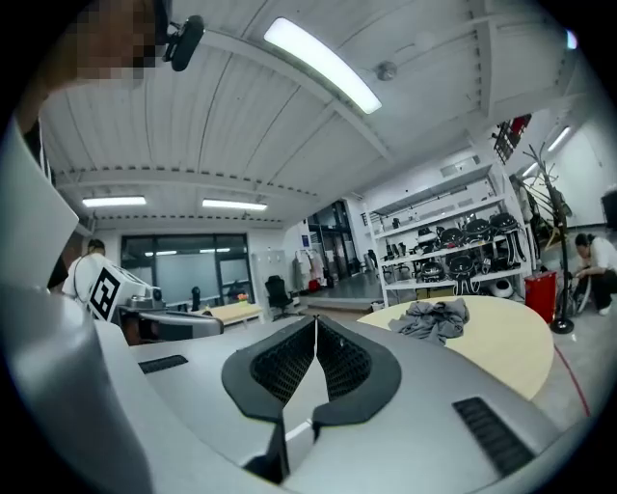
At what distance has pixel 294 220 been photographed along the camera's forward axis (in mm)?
4605

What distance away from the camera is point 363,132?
1.582 meters

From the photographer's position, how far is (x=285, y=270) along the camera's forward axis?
171.77 inches

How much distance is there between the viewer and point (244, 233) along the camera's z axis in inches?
172.71

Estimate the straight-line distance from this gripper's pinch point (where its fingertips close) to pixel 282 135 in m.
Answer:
2.237

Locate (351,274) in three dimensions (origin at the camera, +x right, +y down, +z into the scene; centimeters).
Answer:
(181.8, 135.6, 701.7)

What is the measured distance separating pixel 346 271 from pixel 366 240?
2205mm

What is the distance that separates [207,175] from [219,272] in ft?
9.183

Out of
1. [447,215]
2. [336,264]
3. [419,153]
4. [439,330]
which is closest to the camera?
[439,330]

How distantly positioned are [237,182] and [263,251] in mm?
2090

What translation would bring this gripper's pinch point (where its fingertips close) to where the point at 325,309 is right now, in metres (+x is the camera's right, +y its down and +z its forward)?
(0.263, 1.437, 3.218)

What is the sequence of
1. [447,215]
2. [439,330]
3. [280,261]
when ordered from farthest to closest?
[280,261] > [447,215] > [439,330]

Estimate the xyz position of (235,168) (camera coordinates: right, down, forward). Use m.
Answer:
(-1.289, -1.287, 2.034)

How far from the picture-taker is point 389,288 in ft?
6.586

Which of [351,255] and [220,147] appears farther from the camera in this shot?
[351,255]

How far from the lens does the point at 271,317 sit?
11.639ft

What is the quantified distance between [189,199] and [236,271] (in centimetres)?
240.5

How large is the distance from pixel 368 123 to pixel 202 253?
16.009ft

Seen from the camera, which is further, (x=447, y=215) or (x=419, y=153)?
(x=419, y=153)

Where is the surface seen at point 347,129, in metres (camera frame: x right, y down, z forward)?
(0.466, -1.667, 1.710)

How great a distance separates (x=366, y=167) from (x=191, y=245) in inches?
194.80

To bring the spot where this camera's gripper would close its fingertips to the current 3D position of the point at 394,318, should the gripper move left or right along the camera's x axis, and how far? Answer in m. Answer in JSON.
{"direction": "right", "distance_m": 0.503}

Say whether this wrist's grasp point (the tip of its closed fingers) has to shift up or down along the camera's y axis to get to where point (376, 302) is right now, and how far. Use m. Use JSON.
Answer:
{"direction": "down", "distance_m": 1.053}

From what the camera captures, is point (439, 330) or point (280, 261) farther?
point (280, 261)

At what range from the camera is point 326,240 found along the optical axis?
253.21 inches

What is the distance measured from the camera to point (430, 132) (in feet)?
5.522

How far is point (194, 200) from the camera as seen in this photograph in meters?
2.525
